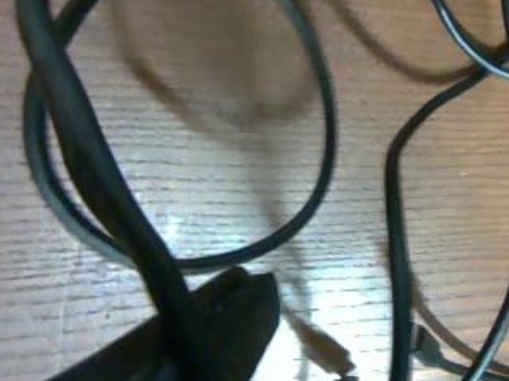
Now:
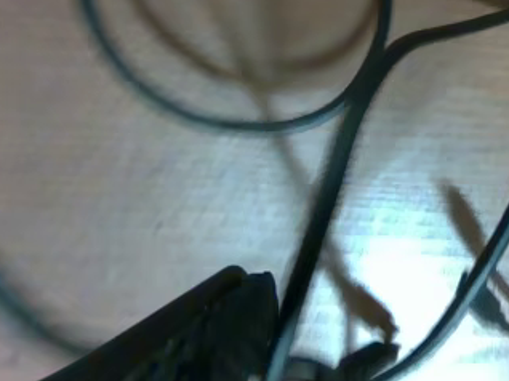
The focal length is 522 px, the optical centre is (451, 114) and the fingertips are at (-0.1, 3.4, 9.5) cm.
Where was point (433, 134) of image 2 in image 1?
[372, 198]
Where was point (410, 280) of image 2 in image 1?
[358, 327]
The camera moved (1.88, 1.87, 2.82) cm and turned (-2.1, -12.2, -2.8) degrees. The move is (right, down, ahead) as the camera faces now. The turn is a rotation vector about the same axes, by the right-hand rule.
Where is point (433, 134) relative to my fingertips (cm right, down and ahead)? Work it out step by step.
In image 1: (372, 198)
Lens distortion: small
Without the rotation = (372, 198) rotated by (2.1, 12.2, 2.8) degrees = (480, 176)
Shift in x = 480 − 433 = 47 px
Pixels from centre = 480 − 451 = 29 px
Depth = (focal length × move right − pixels from centre × move ahead) / shift = (522 × 1.88 − 29 × 2.82) / 47 = (981.36 − 81.78) / 47 = 899.58 / 47 = 19.1 cm
Right of the camera = (x − centre x) × depth / focal length = (433 − 451) × 19.1 / 522 = -0.7 cm
Down from the camera = (y − centre y) × depth / focal length = (134 − 114) × 19.1 / 522 = 0.7 cm
From the fingertips = (right, down, depth) − fingertips = (-0.7, 0.7, 19.1) − (-0.1, 3.4, 9.5) = (-0.6, -2.7, 9.6) cm
Between the fingers? no
